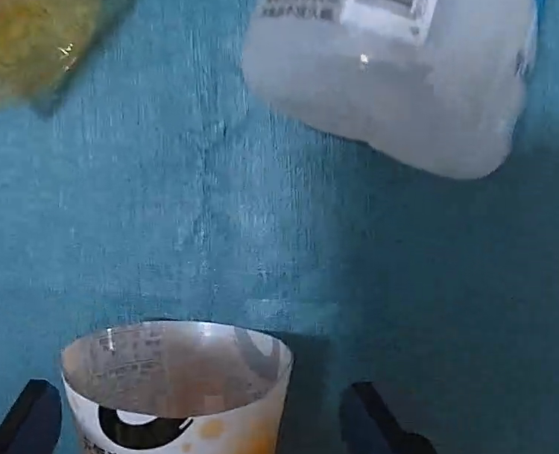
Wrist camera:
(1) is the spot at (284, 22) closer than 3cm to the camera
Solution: nope
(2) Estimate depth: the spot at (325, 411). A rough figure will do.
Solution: around 13cm
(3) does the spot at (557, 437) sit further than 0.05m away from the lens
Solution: yep
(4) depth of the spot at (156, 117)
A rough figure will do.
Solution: around 14cm
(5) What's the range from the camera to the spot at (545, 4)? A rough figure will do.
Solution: around 11cm
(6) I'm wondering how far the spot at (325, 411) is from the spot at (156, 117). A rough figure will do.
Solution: around 10cm
